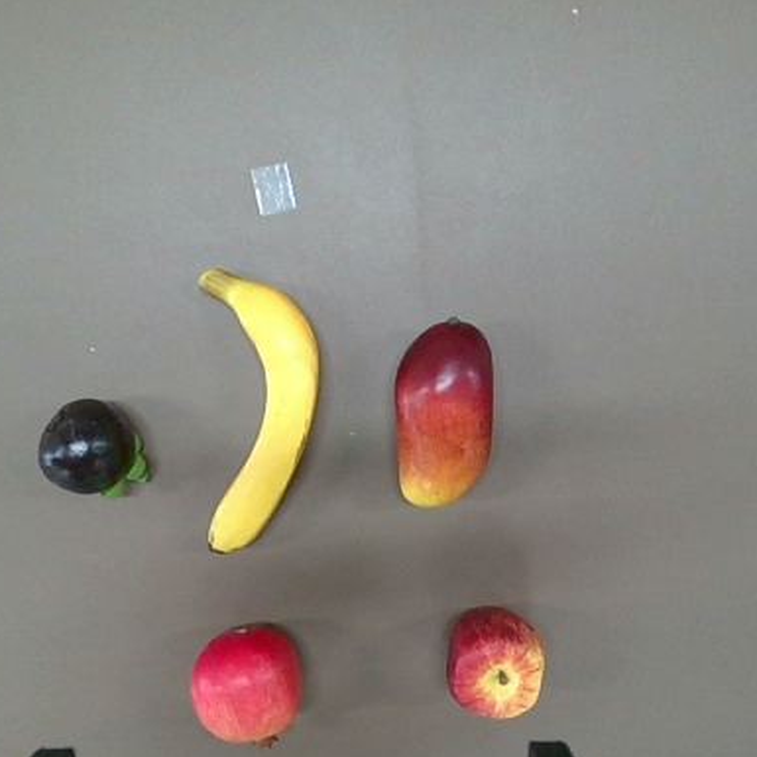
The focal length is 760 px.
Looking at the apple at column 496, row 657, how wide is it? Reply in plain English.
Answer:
Maybe 6.4 cm.
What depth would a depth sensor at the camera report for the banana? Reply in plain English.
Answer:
That's 48.4 cm.
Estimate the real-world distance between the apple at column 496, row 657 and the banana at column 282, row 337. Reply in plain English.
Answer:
25.0 cm or so.
